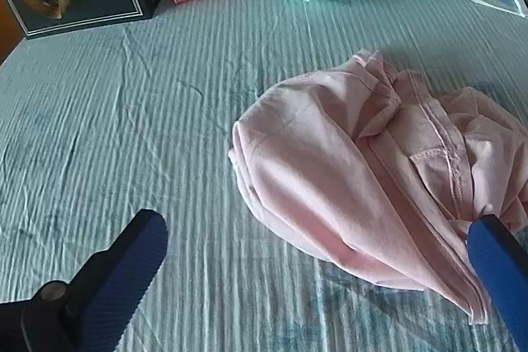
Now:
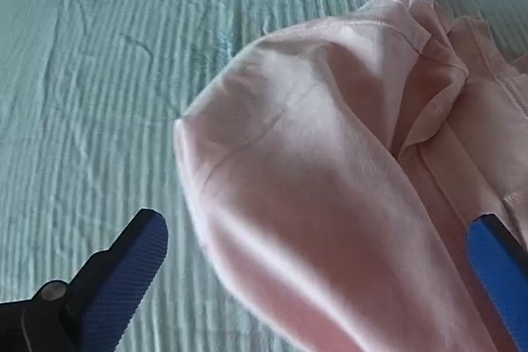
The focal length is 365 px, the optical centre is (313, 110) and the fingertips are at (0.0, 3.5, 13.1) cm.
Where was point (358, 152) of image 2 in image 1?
[334, 138]
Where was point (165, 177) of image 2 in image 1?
[215, 169]
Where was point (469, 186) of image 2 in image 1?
[392, 154]
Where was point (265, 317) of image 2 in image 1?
[283, 236]
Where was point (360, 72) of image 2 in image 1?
[334, 99]
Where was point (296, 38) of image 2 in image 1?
[299, 82]
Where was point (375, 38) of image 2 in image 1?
[342, 81]
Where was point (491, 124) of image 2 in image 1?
[408, 125]
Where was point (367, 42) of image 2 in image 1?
[338, 84]
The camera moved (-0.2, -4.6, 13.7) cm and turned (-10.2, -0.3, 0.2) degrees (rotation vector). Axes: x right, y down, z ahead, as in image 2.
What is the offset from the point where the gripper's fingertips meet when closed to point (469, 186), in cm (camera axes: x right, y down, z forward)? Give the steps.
Match in image 1: (392, 154)
Lens distortion: large, but it mostly cancels out here
With the camera's turn undone = (392, 154) rotated by (10.2, 0.3, -0.2) degrees = (394, 89)
Disparity in y = 89 - 186 = -97 px
Pixels from centre = 89 - 110 = -21 px
Depth = (focal length * move down - pixels from centre * move ahead) / disparity = (365 * (-4.6) - (-21) * 13.7) / (-97) = (-1679 - (-287.7)) / (-97) = -1391.3 / (-97) = 14.3 cm
Right of the camera ~ 6.7 cm
Down from the camera ~ 3.3 cm
Offset = (right, down, depth) - fingertips = (6.7, 3.3, 14.3) - (0.0, 3.5, 13.1) = (6.7, -0.2, 1.2) cm
Is that point where the fingertips would close? no
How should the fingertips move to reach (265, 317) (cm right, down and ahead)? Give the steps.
Match in image 1: (283, 236)
Lens distortion: too large to triangulate
Depth by eye ~ 12.0 cm
Right of the camera ~ -1.8 cm
Down from the camera ~ 7.8 cm
Offset = (right, down, depth) - fingertips = (-1.8, 7.8, 12.0) - (0.0, 3.5, 13.1) = (-1.8, 4.3, -1.1) cm
Is that point where the fingertips would close? no
